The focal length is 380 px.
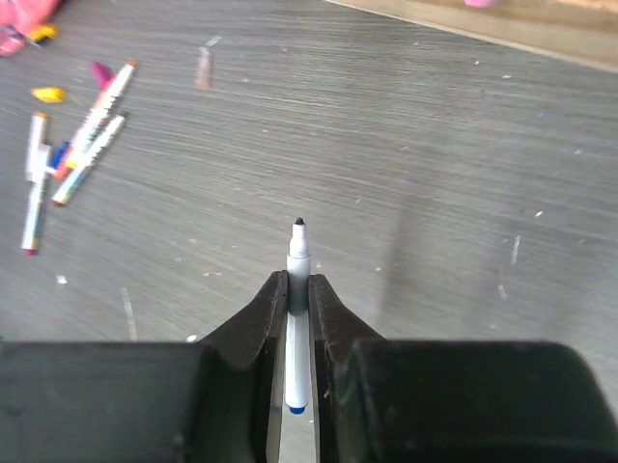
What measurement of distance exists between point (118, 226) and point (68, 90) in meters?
0.194

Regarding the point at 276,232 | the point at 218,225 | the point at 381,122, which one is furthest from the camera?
the point at 218,225

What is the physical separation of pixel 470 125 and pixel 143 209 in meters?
0.293

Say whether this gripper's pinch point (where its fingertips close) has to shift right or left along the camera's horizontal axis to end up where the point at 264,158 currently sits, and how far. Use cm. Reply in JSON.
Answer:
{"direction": "left", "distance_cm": 3.1}

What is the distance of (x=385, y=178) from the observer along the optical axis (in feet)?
0.876

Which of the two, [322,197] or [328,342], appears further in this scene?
[322,197]

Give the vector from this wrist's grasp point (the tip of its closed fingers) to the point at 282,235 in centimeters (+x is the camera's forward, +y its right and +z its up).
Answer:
(14.8, -1.5, 1.8)

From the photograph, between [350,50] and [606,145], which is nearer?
[606,145]

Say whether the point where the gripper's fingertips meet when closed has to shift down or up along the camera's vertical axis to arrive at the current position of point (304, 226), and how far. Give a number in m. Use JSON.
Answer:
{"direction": "up", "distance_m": 0.021}

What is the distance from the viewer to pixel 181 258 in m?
0.338

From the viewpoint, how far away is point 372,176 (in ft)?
0.891

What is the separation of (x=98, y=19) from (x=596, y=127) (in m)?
0.491

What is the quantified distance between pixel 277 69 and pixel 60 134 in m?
0.288

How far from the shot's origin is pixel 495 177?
0.237 meters

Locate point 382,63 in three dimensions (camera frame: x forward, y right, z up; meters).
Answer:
(0.277, 0.058, 0.127)

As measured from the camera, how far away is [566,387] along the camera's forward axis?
0.104 feet

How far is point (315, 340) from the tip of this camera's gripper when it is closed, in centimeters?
6.6

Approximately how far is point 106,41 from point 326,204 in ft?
1.092

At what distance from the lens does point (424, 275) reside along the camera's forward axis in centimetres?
24.9

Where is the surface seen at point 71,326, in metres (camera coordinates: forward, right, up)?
(0.391, -0.241, -0.095)

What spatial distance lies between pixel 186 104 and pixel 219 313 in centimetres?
19.7

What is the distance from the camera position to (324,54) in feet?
0.980

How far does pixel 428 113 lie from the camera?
0.851 ft

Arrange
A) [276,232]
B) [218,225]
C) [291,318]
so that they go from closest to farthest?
1. [291,318]
2. [276,232]
3. [218,225]

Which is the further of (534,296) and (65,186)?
(65,186)

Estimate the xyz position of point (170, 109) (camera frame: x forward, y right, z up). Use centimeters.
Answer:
(36.4, -12.9, 12.2)

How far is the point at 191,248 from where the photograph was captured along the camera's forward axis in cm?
33.4
